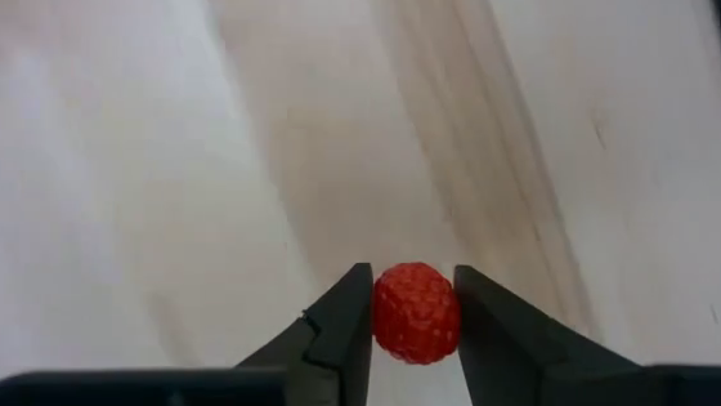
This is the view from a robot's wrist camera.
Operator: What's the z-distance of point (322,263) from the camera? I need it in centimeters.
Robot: 13.2cm
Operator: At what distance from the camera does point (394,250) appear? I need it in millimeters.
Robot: 133mm
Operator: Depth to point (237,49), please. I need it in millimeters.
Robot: 128mm
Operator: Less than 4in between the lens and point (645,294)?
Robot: nope
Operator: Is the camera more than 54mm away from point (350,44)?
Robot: yep
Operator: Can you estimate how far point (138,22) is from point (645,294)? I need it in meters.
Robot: 0.185m
